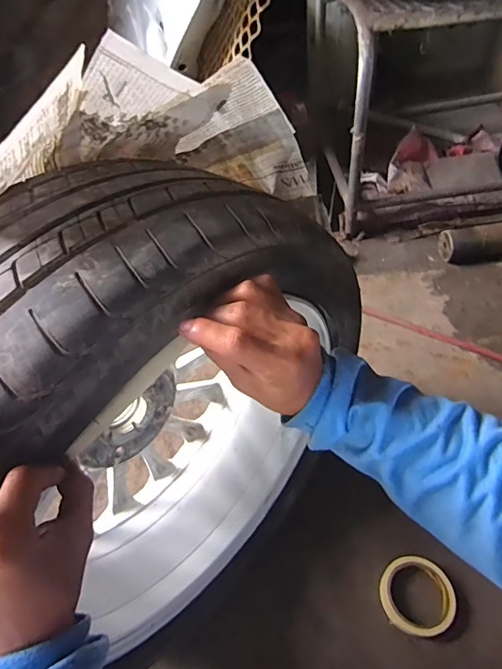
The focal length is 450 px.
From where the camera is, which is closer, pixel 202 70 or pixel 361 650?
pixel 361 650

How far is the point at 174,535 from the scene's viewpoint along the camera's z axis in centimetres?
62.6

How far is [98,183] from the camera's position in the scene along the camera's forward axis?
0.333m

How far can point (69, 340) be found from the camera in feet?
0.811

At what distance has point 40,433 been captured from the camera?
24.8 cm

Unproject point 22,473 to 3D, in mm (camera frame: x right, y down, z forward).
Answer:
(-119, 72, 234)

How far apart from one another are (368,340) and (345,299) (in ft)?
1.718

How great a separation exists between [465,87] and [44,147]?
2014 mm

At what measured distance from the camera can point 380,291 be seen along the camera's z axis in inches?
42.76

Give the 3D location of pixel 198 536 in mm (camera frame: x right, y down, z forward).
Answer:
(-73, 284, 632)

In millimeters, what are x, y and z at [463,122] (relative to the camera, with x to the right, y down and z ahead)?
(796, -794, 1684)

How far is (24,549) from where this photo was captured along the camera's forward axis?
21.7cm

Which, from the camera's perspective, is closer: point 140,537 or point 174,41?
point 140,537

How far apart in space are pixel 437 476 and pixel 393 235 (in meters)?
1.017

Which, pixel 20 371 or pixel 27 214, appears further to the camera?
pixel 27 214

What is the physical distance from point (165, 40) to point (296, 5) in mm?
986

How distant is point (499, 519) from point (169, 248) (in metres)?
0.284

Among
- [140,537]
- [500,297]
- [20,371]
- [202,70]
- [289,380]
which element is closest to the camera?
[20,371]

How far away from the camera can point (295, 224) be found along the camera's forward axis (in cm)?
36.8

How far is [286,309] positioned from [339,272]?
170 millimetres

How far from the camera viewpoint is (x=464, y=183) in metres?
1.253

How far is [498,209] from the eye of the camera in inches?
47.96

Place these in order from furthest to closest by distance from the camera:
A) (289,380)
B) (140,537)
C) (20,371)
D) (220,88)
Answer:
(140,537) → (220,88) → (289,380) → (20,371)
